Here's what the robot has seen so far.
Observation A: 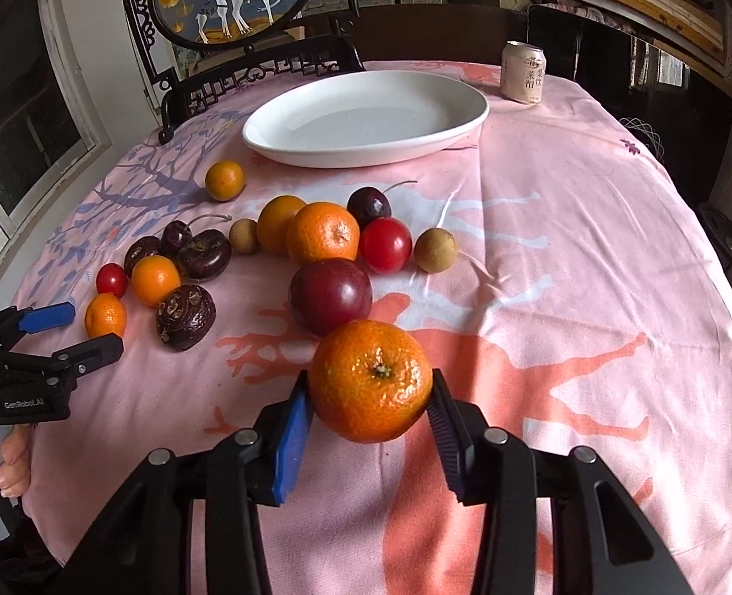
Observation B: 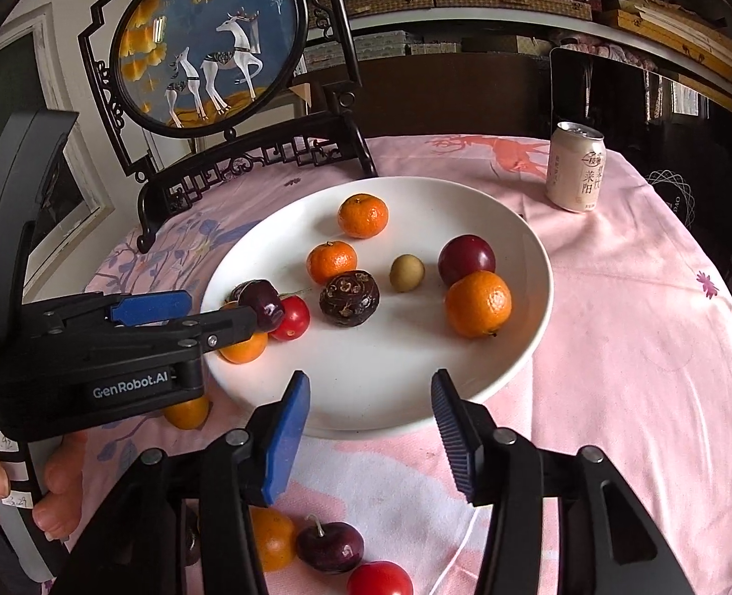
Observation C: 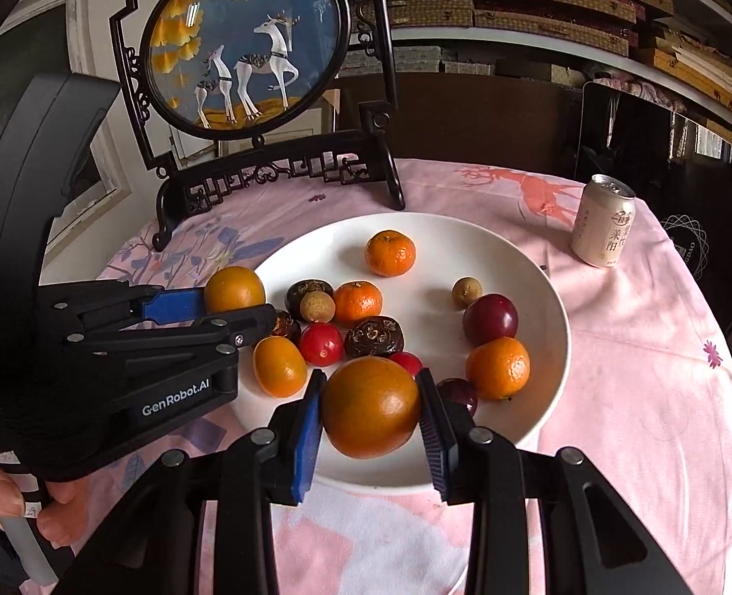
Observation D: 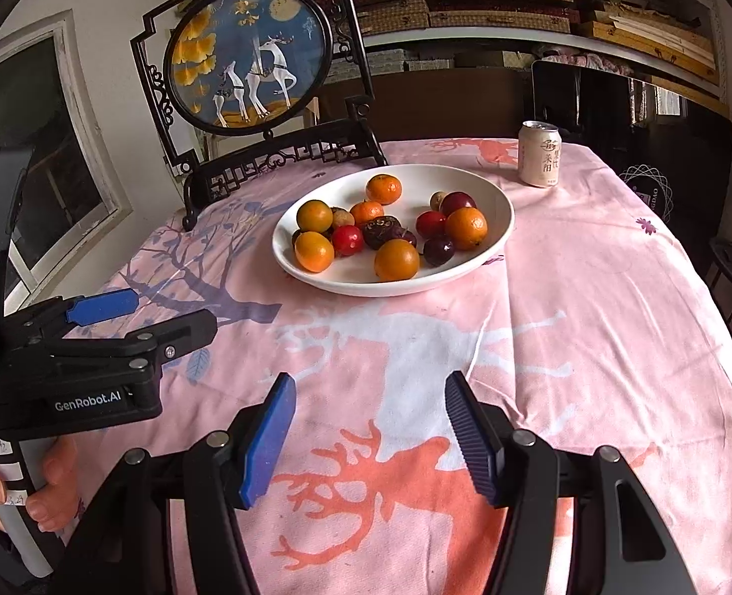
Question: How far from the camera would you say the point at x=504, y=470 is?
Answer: The depth is 6.7 cm.

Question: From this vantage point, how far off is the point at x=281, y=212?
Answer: I'd estimate 42.1 cm.

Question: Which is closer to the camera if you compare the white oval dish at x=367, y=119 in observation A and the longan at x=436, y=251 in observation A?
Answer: Closer: the longan

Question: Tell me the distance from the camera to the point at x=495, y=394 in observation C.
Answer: 16.4 cm or so.

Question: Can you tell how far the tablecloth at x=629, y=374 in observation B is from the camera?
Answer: Roughly 14.0 cm from the viewpoint.

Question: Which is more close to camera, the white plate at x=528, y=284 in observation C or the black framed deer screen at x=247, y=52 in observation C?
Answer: The white plate, by the look of it.

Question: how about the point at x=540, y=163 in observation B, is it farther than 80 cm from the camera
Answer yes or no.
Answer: No

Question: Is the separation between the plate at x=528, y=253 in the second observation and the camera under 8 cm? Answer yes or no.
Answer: No

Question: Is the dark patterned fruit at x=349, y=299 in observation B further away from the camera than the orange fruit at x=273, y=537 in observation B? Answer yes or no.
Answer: Yes

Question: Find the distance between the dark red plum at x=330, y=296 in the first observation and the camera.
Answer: I'd say 13.3 cm.

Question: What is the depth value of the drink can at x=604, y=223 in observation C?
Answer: Approximately 23.4 cm.

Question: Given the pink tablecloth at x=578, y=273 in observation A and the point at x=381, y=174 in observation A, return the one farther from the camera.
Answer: Looks like the point at x=381, y=174 in observation A.

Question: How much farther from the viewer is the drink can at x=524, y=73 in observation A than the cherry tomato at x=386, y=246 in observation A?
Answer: The drink can at x=524, y=73 in observation A sits 13.4 cm further back.

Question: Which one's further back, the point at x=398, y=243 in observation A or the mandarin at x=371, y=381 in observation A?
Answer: The point at x=398, y=243 in observation A is more distant.

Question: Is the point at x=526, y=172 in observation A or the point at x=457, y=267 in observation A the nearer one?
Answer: That would be the point at x=457, y=267 in observation A.

